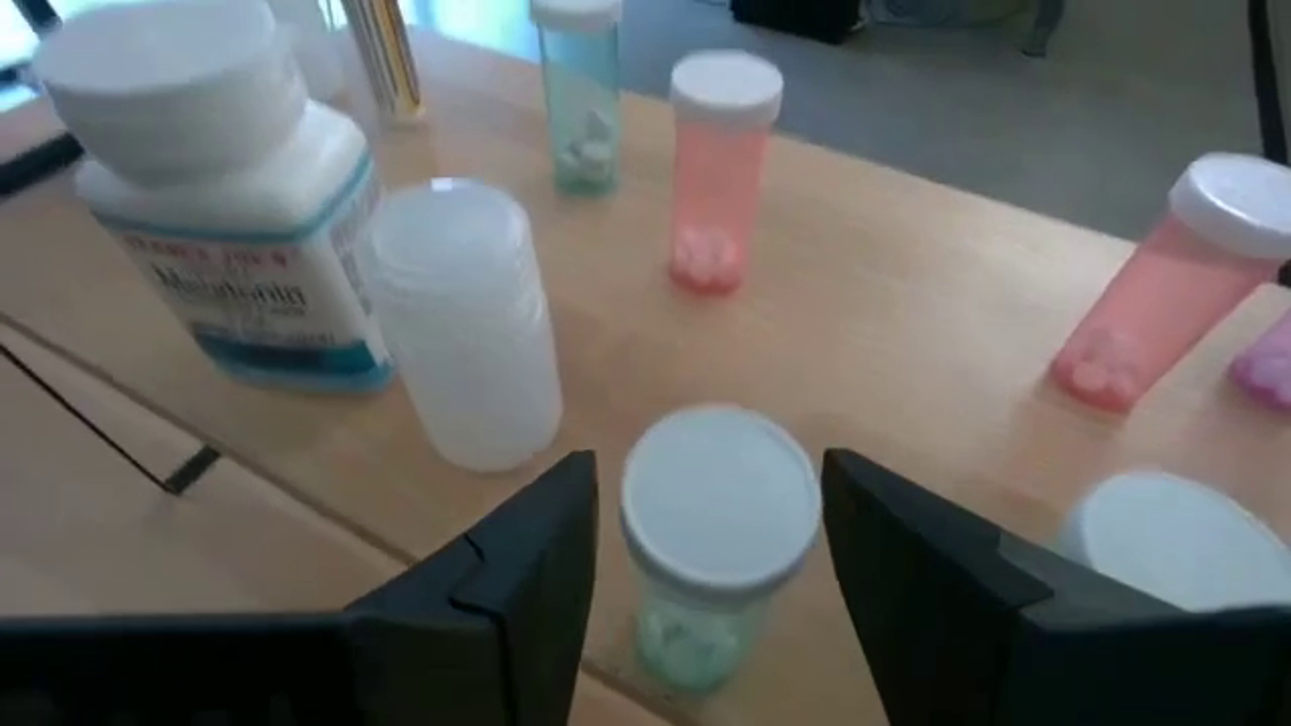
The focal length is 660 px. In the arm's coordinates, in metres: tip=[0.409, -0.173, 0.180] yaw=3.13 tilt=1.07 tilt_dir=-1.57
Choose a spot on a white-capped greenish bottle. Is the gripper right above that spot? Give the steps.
White-capped greenish bottle: at (721, 545)
Going straight down, the gripper lands at: (722, 475)
Error right in the picture ≈ -0.003 m
Error up in the picture ≈ -0.021 m
Picture right, in the arm's axes = (cos(yaw), sin(yaw)) = (cos(3.13), sin(3.13)) = (-1.000, 0.012)
Picture up, in the arm's axes = (-sin(yaw), cos(yaw)) = (-0.012, -1.000)
Move = error right * picture right + error up * picture up = -0.003 * (-1.000, 0.012) + (-0.021) * (-0.012, -1.000) = (0.003, 0.021) m
New position = tip + move = (0.409, -0.173) + (0.003, 0.021) = (0.412, -0.152) m
Distance to move = sqrt(0.003^2 + 0.021^2) = 0.021 m
Lined up (within 0.02 m)? 0.021 >= 0.02, so no
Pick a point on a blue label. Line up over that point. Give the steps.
Blue label: at (212, 222)
Going straight down, the gripper lands at: (722, 475)
Error right in the picture ≈ -0.096 m
Error up in the picture ≈ 0.044 m
Picture right, in the arm's axes = (cos(yaw), sin(yaw)) = (cos(3.13), sin(3.13)) = (-1.000, 0.012)
Picture up, in the arm's axes = (-sin(yaw), cos(yaw)) = (-0.012, -1.000)
Move = error right * picture right + error up * picture up = -0.096 * (-1.000, 0.012) + 0.044 * (-0.012, -1.000) = (0.095, -0.045) m
New position = tip + move = (0.409, -0.173) + (0.095, -0.045) = (0.504, -0.218) m
Distance to move = sqrt(0.095^2 + (-0.045)^2) = 0.105 m
Lined up to begin with (within 0.02 m)? 0.105 >= 0.02, so no
